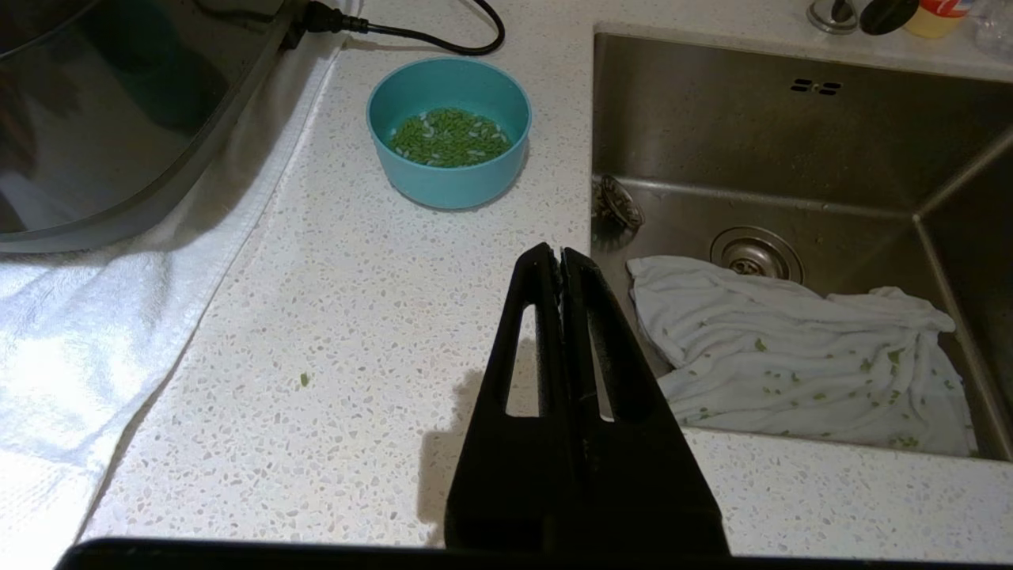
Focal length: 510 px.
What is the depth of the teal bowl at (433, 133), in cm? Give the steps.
Physical size: about 10.7 cm
Edges: (371, 133), (528, 133)
Apparent size = 528 - 371 = 157 px
Distance from the camera = focal length * physical size / apparent size = 510 * 10.7 / 157 = 34.8 cm
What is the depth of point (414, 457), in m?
0.264
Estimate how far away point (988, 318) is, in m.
0.550
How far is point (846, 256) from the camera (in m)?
0.604
